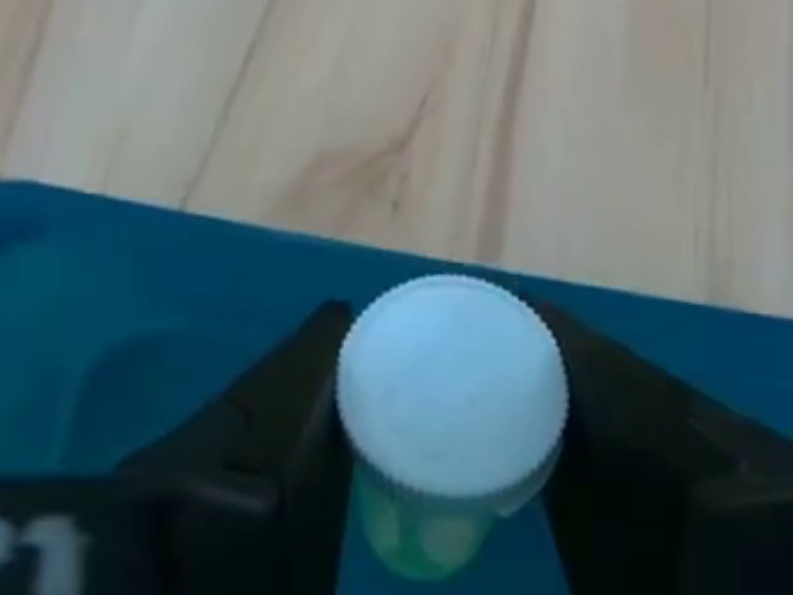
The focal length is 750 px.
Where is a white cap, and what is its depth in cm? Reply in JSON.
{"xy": [450, 372], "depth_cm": 8.2}
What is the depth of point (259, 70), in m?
0.20
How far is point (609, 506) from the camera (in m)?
0.07
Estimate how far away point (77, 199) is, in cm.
11.7
